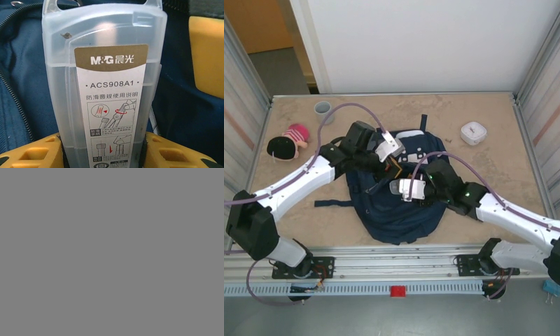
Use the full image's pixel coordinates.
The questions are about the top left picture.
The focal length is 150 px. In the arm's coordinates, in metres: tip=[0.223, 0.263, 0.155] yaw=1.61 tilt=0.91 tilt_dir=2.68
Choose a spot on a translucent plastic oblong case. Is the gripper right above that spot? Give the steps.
Translucent plastic oblong case: at (104, 73)
Where the gripper would land: (106, 143)
Error right in the picture ≈ -0.024 m
Error up in the picture ≈ 0.029 m
Picture right, in the arm's axes = (cos(yaw), sin(yaw)) = (cos(1.61), sin(1.61)) = (-0.039, 0.999)
Picture up, in the arm's axes = (-sin(yaw), cos(yaw)) = (-0.999, -0.039)
Move = error right × picture right + error up × picture up = -0.024 × (-0.039, 0.999) + 0.029 × (-0.999, -0.039) = (-0.028, -0.025) m
Target = tip + move = (0.223, 0.263) + (-0.028, -0.025) = (0.195, 0.238) m
Distance to move = √((-0.028)² + (-0.025)²) = 0.038 m
Lined up (within 0.02 m)? 0.038 ≥ 0.02, so no
